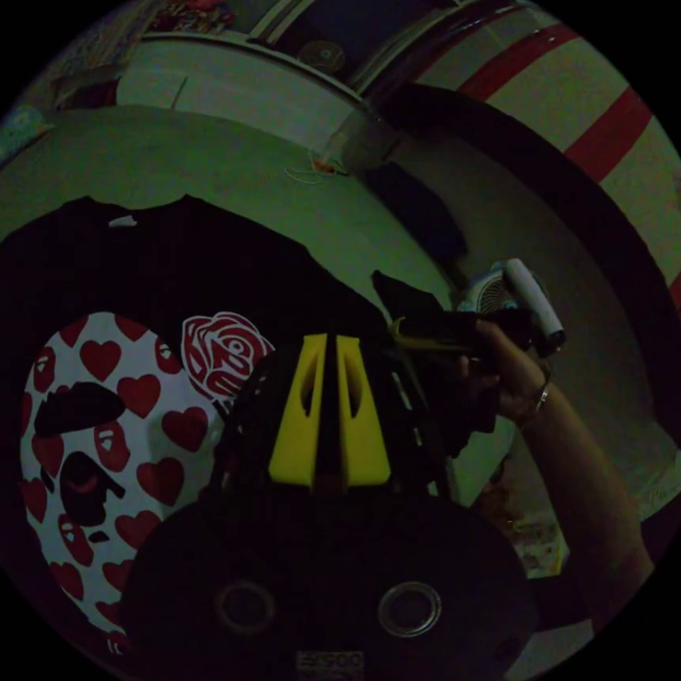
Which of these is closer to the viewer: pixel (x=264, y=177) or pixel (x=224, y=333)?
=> Pixel (x=224, y=333).
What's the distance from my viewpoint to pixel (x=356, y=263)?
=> ~629 millimetres.
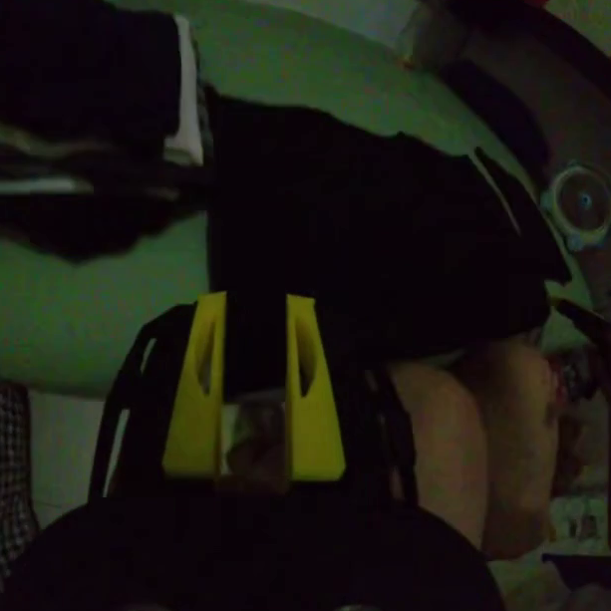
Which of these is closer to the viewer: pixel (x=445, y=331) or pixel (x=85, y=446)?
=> Pixel (x=445, y=331).
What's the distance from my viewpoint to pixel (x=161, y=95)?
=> ~258 millimetres.
